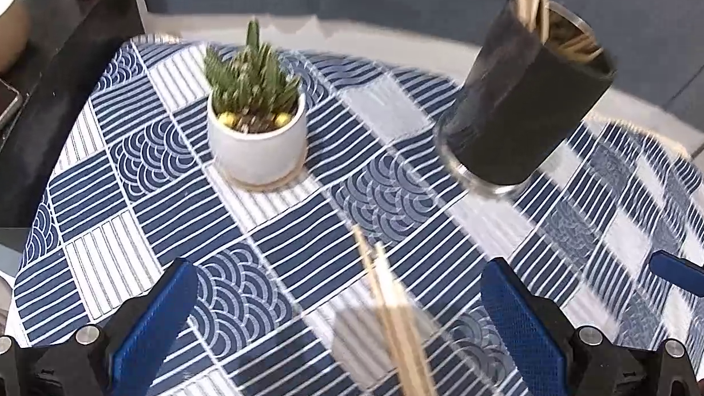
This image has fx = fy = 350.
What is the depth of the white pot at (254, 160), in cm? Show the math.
Real span ≈ 7.3 cm
Edges: (209, 142), (306, 139)
Span in pixels = √((306 - 209)² + (142 - 139)²) = 97 px
Distance from the camera = focal length · real span / span in pixels = 350 · 7.3 / 97 = 26.3 cm
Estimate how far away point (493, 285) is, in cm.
9.9
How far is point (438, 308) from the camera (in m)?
0.251
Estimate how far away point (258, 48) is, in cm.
23.3
